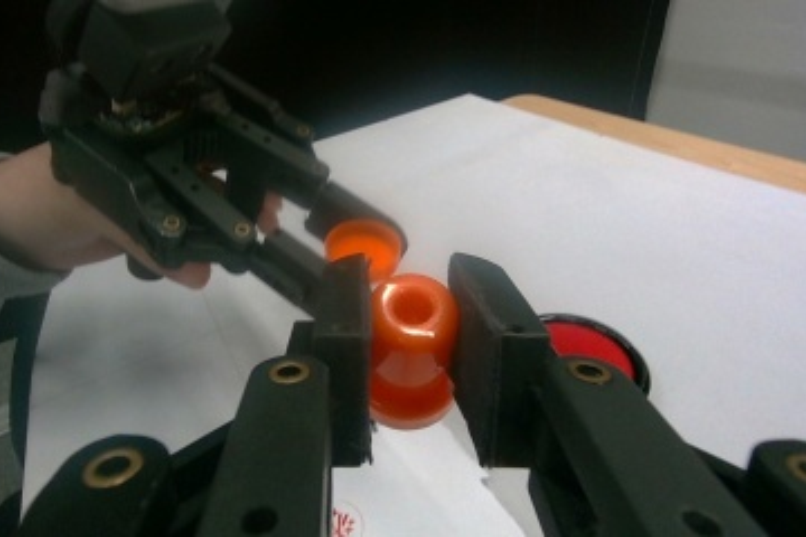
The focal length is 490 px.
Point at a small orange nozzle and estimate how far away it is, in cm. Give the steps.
Position in the image: (368, 238)
Edges: (332, 229), (396, 261)
Size in the image = √((396 − 332)² + (261 − 229)²) = 72 px
Physical size ≈ 2.6 cm
Depth = focal length × physical size / size in the image = 490 × 2.6 / 72 = 17.7 cm
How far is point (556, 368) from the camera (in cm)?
6.7
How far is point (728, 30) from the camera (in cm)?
130.6
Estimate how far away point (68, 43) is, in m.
0.152
